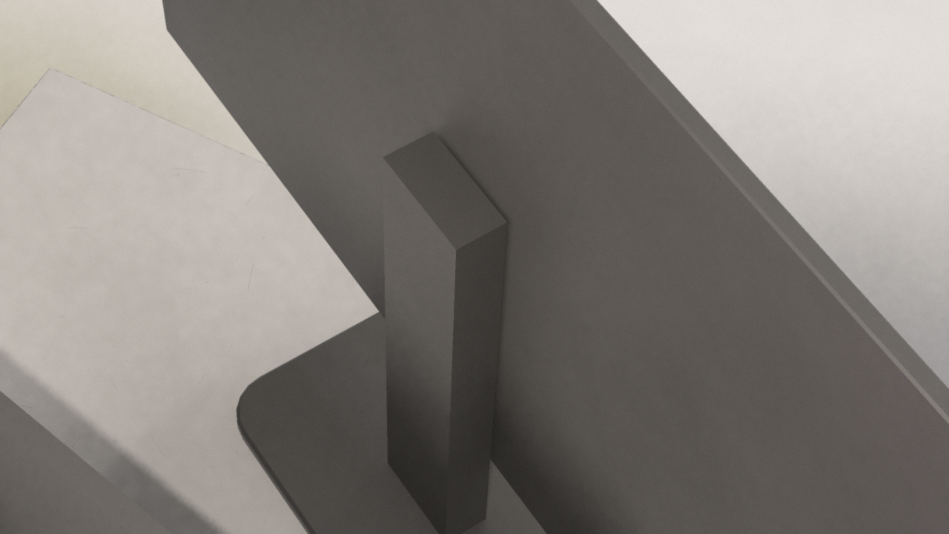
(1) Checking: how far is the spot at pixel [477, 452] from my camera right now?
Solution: 995 mm
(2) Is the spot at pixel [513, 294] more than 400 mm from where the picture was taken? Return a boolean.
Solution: True
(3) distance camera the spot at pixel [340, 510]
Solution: 1066 mm
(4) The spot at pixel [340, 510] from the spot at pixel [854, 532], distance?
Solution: 417 mm
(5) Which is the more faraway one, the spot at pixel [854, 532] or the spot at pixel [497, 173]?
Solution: The spot at pixel [497, 173]
